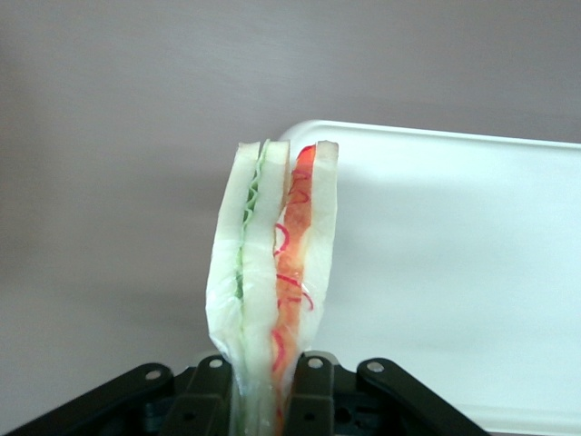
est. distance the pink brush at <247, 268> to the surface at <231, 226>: No pink brush in view.
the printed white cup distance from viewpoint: Not found.
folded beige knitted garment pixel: Not in this picture.
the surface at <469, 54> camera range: 25.0 centimetres.
